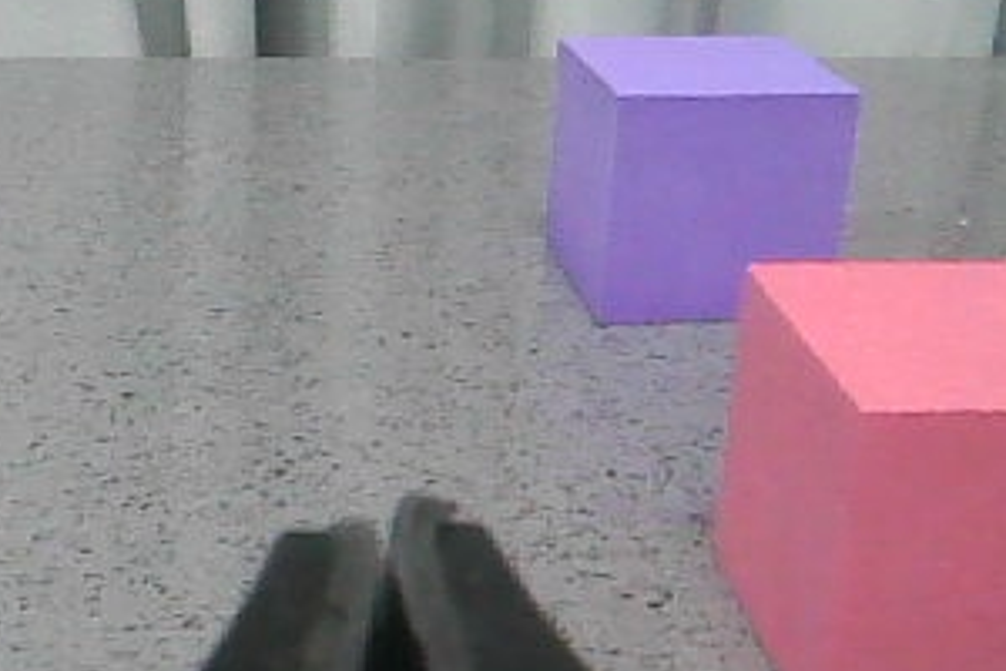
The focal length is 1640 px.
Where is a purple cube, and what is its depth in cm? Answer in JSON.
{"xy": [699, 142], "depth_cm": 39.7}
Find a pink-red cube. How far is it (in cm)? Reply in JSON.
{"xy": [984, 484], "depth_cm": 24.2}
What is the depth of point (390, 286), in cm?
43.3
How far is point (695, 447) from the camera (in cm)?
35.1
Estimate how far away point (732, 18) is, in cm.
71.3
